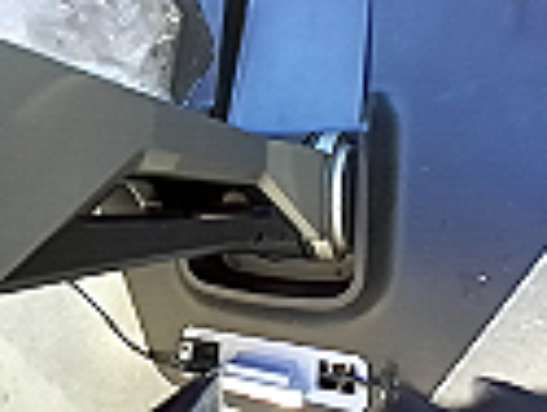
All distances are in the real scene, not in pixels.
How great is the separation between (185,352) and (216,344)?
4.3cm

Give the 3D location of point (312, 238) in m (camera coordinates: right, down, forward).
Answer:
(0.034, 0.028, 0.332)

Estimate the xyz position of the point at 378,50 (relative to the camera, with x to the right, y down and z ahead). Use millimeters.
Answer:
(109, -161, 403)

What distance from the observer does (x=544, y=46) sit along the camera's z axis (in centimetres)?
33.8

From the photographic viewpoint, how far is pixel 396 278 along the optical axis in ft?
1.209

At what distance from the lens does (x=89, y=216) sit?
0.171m

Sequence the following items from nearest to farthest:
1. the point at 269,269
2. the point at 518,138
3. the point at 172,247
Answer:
1. the point at 172,247
2. the point at 518,138
3. the point at 269,269

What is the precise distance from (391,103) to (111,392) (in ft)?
3.137

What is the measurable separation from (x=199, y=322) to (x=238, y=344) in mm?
61

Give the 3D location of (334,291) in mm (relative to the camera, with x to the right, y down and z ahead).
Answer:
(62, 86, 392)

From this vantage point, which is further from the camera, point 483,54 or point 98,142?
point 483,54

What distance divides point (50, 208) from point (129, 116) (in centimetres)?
4.7

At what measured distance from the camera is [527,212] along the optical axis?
332 millimetres

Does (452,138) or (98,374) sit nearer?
(452,138)

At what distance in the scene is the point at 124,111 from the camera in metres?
0.162

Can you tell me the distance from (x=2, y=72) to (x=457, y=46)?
0.370 meters

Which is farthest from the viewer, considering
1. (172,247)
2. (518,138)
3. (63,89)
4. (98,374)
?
(98,374)

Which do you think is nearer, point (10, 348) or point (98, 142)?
point (98, 142)

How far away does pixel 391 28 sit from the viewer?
39.7cm

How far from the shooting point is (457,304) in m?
0.349

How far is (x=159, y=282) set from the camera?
0.511 meters

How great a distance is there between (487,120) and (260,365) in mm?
337

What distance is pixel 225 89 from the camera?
50.2 cm
